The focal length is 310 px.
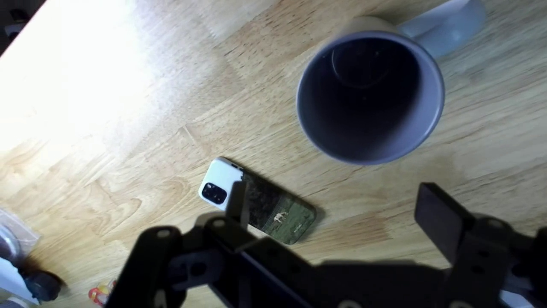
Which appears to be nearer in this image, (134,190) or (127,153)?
(127,153)

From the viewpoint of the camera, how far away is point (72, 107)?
16.08 inches

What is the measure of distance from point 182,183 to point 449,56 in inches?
13.63

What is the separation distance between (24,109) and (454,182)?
553 mm

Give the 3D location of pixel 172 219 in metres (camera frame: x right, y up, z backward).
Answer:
(-0.156, -0.097, -0.475)

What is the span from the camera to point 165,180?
0.437 m

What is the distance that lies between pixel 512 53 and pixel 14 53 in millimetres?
537

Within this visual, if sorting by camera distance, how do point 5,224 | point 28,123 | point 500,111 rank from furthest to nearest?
point 5,224 → point 28,123 → point 500,111

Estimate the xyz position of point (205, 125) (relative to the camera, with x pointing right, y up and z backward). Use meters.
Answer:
(-0.084, 0.036, -0.375)

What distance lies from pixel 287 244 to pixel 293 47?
0.853 ft

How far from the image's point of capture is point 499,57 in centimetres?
27.1

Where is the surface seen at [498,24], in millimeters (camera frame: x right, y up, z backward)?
(184, 108, -258)

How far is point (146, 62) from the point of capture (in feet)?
1.151

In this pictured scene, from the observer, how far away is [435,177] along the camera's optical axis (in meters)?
0.342

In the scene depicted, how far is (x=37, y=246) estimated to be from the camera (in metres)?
0.607

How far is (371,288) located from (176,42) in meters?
0.318

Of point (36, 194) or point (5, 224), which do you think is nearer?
point (36, 194)

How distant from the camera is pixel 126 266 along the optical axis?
0.092 m

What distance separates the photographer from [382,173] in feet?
1.160

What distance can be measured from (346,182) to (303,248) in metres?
0.130

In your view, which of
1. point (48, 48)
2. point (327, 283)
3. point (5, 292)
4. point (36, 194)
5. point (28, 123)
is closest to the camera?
point (327, 283)

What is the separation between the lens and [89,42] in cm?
35.5

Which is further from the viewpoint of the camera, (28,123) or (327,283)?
(28,123)
